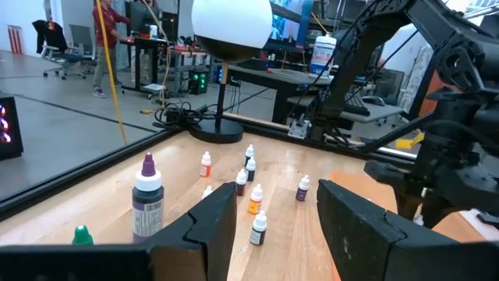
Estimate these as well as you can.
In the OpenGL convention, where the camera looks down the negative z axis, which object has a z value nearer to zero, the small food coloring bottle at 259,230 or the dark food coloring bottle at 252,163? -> the small food coloring bottle
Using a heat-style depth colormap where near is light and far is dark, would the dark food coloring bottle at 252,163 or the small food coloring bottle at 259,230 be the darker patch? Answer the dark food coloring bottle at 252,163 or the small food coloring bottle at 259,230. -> the dark food coloring bottle
